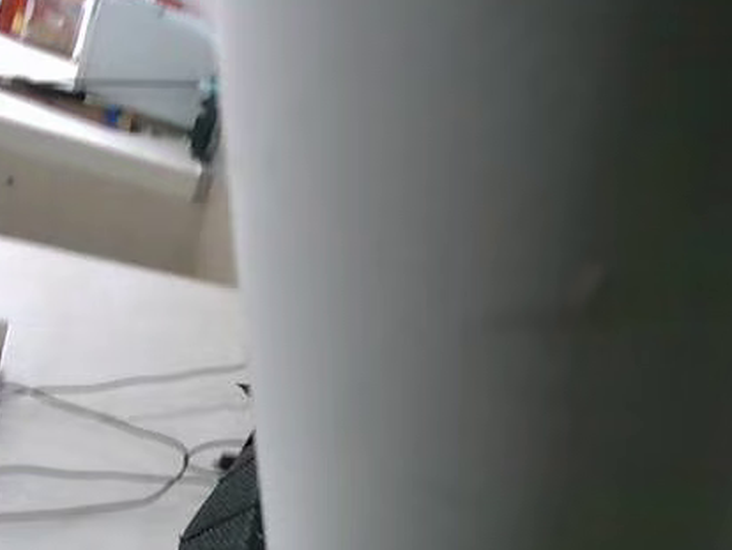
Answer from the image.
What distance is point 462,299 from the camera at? 5.0 cm or so.
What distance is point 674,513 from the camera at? 5.6 cm or so.
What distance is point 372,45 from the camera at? 4.8 cm or so.
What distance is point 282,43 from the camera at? 5.1 cm or so.
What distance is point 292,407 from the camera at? 6.0 cm or so.
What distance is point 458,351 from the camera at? 5.1 cm or so.
